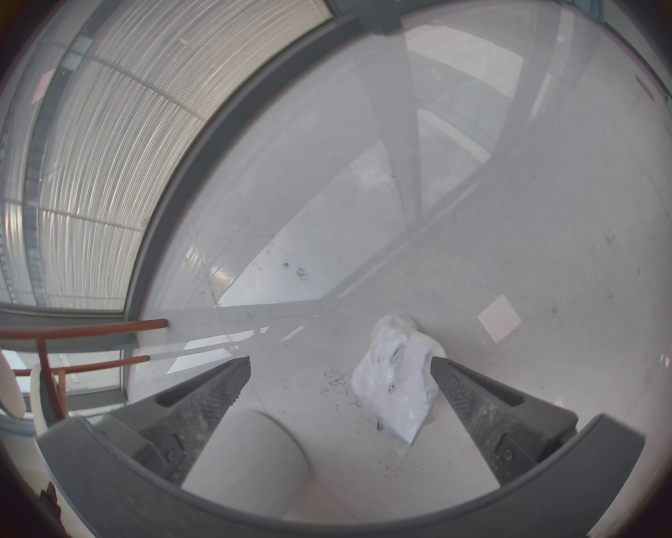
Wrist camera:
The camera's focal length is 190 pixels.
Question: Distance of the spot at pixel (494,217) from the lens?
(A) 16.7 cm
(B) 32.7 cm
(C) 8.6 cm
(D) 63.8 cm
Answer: A

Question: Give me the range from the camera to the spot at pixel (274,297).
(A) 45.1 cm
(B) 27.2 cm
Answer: B

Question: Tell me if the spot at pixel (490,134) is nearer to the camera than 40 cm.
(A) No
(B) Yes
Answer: B

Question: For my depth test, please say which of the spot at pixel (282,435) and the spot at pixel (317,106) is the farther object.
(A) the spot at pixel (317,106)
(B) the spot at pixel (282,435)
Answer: A

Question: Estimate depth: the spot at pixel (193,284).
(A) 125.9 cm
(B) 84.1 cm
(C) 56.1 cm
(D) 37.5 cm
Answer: D

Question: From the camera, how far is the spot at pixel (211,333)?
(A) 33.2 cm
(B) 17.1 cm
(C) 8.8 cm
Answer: A

